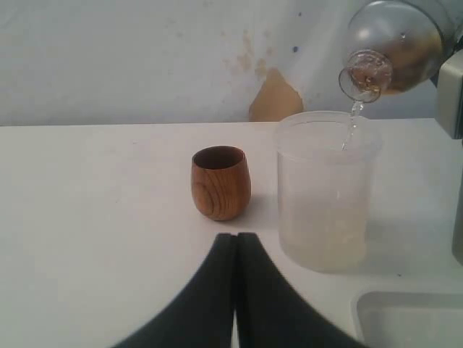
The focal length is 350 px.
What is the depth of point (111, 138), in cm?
67.8
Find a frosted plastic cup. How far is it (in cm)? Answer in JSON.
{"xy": [323, 177], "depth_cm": 31.2}
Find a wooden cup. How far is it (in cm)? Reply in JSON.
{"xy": [221, 180], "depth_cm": 40.3}
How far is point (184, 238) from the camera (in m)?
0.42
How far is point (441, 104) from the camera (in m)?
0.27
